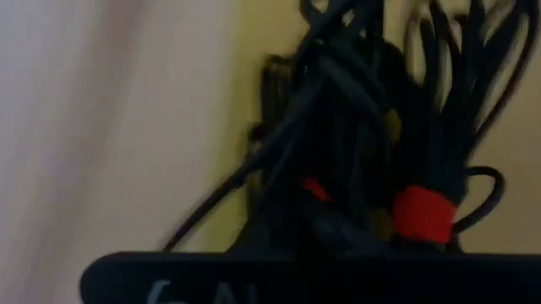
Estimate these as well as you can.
Operator: distance camera the spot at <102, 150>
In m, please.
Robot: about 0.160 m
Operator: Tell me the distance from the viewpoint to the spot at <118, 81>. In m, please.
Robot: about 0.165 m
Operator: Let me know the depth of the spot at <222, 57>. In m, please.
Robot: about 0.167 m
Operator: Say the depth of the spot at <27, 51>. In m, please.
Robot: about 0.166 m
Operator: At what distance from the camera does the spot at <95, 32> appear in m?
Robot: about 0.168 m
Operator: How far does the spot at <57, 17> lie from the point of view of this shot in m?
Robot: about 0.169 m
Operator: Please tell me the depth of the spot at <508, 116> as seen from the camera. In m, please.
Robot: about 0.165 m
